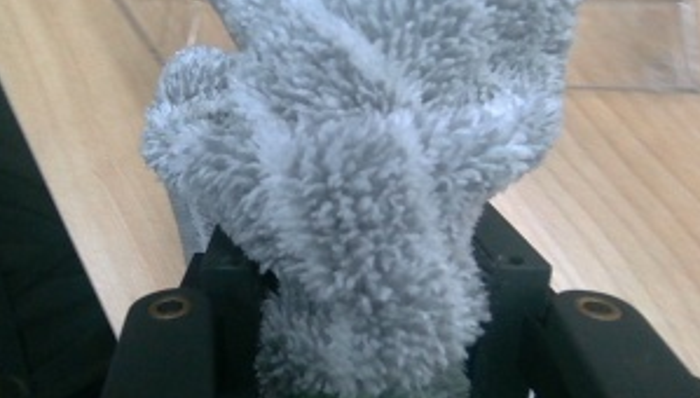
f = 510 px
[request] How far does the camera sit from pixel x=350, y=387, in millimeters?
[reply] About 74 mm
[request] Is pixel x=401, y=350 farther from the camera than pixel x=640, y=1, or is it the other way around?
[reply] Pixel x=640, y=1
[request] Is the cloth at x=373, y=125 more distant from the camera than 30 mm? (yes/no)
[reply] Yes
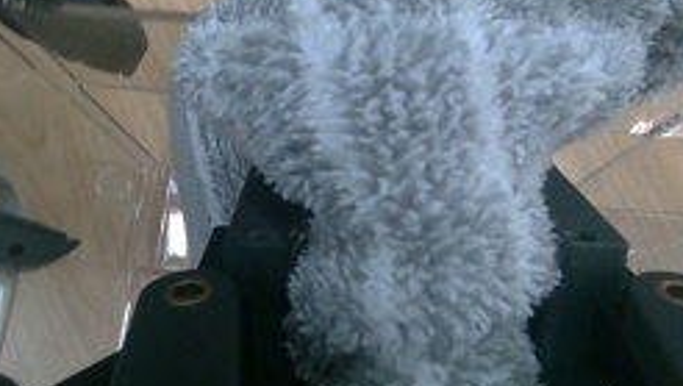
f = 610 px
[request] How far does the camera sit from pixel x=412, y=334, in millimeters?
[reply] About 75 mm
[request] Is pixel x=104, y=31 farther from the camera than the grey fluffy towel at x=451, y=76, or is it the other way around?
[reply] Pixel x=104, y=31
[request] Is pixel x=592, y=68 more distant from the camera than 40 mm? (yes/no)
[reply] Yes
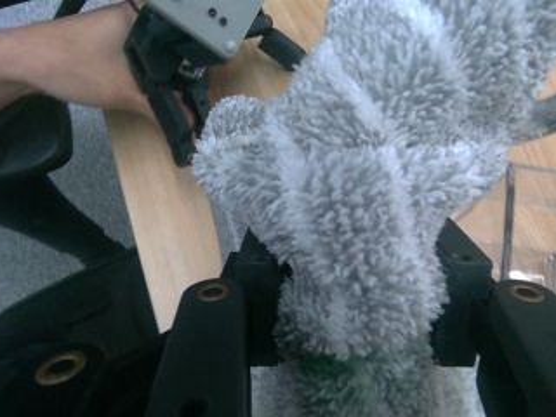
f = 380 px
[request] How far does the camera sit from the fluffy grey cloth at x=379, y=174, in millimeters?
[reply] About 71 mm
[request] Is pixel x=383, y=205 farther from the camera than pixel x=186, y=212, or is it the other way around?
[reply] Pixel x=186, y=212
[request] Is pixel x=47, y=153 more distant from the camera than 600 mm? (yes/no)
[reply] No
